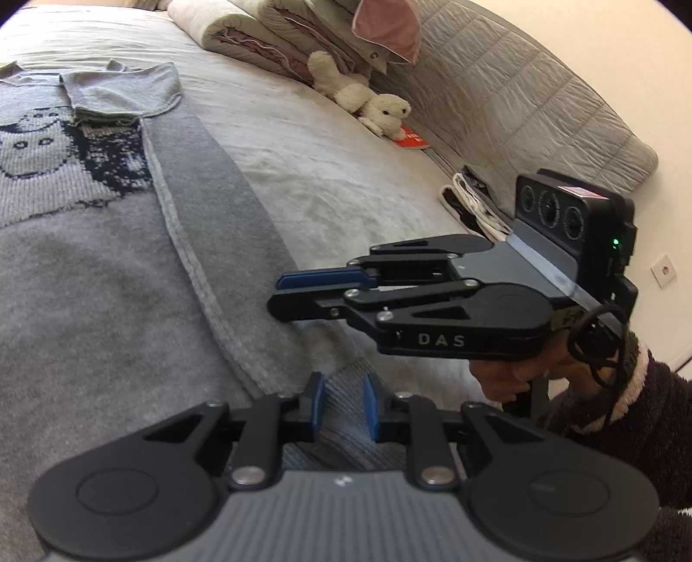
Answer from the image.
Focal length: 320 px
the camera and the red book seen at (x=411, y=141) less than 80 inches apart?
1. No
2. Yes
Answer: 2
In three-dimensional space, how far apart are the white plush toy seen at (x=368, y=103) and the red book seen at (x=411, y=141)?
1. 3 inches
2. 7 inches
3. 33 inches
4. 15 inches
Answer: 2
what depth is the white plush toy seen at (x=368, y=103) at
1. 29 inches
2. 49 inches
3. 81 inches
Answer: 1
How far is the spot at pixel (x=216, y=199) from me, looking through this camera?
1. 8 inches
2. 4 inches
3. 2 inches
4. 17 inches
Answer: 1
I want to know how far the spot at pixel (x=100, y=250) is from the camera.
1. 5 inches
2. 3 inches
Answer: 1
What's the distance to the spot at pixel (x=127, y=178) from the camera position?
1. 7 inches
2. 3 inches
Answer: 1
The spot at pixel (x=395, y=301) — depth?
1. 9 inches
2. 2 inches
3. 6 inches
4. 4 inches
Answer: 3
